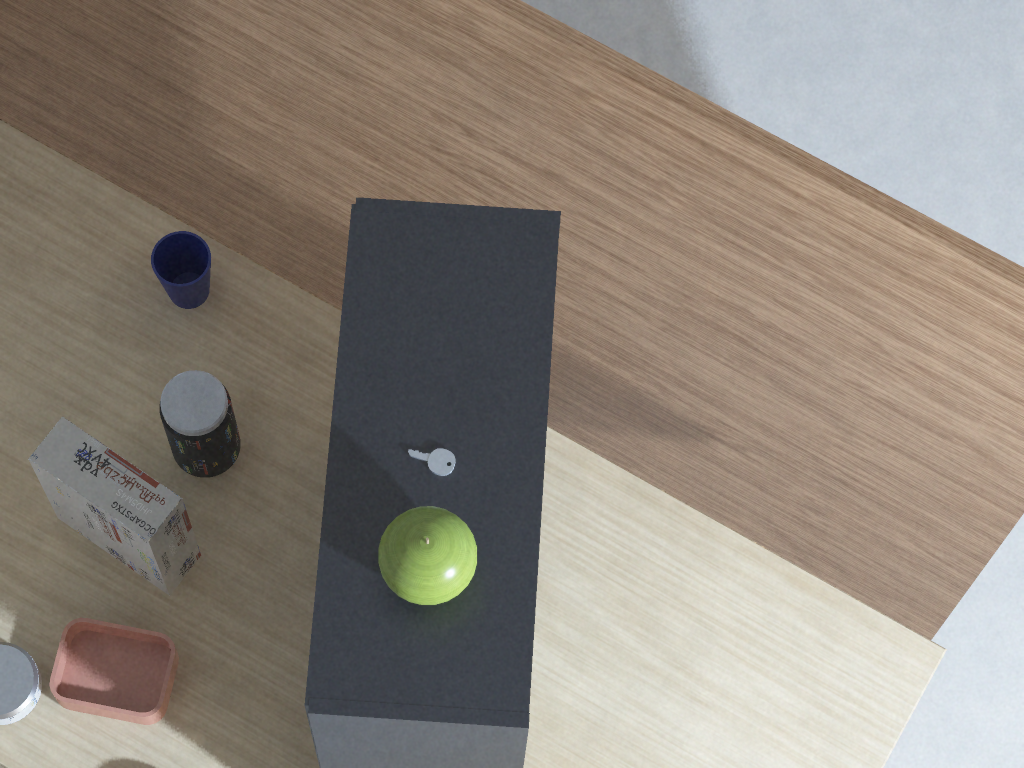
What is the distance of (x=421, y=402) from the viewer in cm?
214.0

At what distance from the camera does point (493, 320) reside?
216.7 centimetres

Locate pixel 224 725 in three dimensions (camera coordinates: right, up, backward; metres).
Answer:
(-0.309, -0.368, -2.684)

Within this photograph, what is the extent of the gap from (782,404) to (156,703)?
0.859 metres

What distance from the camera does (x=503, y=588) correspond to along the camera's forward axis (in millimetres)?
2084

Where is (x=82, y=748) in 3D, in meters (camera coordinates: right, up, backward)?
(-0.460, -0.391, -2.672)

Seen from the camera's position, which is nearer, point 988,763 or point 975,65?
point 988,763

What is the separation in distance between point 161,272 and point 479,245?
71.7 centimetres

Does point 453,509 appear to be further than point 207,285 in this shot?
No

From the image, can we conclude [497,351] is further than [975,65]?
No

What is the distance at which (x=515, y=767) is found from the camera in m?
2.196

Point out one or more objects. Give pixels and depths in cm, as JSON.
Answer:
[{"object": "jar", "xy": [200, 423], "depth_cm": 264.2}, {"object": "key", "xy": [436, 460], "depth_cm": 211.8}]

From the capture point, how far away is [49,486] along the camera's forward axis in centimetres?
262.4

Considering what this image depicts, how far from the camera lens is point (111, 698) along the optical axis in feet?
8.820

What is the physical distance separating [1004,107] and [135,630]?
1.844m

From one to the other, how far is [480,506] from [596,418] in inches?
53.26

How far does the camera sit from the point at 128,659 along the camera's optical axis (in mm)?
2704

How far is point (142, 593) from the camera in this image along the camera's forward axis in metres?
2.733
